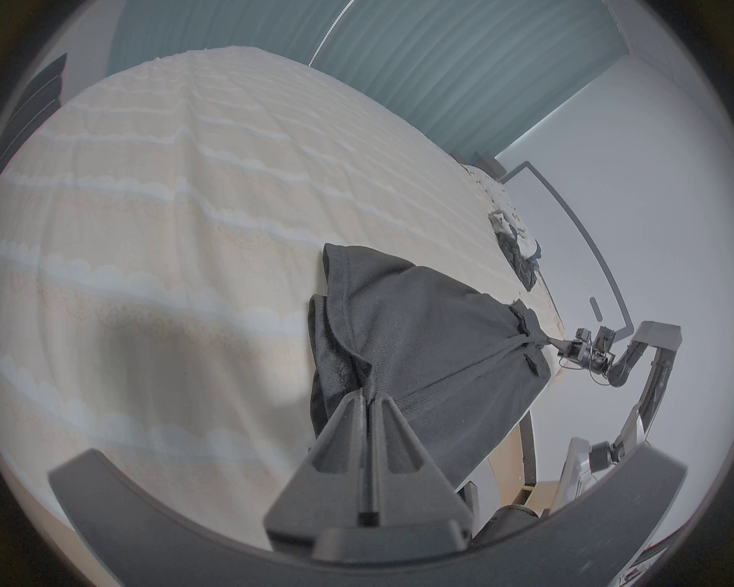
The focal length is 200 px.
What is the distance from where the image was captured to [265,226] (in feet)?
0.462

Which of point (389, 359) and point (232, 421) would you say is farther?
point (389, 359)

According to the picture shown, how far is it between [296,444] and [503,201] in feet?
4.903

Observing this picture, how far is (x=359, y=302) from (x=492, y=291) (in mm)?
355

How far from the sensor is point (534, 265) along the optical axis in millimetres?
649

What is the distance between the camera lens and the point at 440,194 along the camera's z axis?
458 millimetres

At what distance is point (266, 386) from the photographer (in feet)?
0.319

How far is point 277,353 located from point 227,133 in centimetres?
24.3

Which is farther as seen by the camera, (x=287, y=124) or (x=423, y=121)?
(x=423, y=121)

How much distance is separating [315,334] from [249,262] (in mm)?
67

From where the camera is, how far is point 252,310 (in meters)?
0.112

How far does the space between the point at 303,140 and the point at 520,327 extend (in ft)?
1.622

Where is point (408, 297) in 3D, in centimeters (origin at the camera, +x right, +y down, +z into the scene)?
(3.8, 0.3, 17.6)

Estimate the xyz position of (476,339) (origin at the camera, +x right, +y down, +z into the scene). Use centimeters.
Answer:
(13.6, 5.7, 22.2)

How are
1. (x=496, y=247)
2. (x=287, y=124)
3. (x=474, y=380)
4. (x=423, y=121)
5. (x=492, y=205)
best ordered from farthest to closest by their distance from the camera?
(x=423, y=121)
(x=492, y=205)
(x=496, y=247)
(x=287, y=124)
(x=474, y=380)

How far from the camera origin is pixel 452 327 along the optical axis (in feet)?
0.670

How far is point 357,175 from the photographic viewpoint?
25.8 cm

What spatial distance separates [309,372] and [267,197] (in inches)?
5.82

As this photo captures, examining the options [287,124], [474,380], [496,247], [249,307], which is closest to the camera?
[249,307]

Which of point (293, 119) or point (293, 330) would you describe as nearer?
point (293, 330)

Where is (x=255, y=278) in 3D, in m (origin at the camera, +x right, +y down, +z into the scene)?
(-0.074, -0.011, 0.121)

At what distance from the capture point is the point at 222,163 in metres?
0.138

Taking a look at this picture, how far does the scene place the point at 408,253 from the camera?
9.49 inches
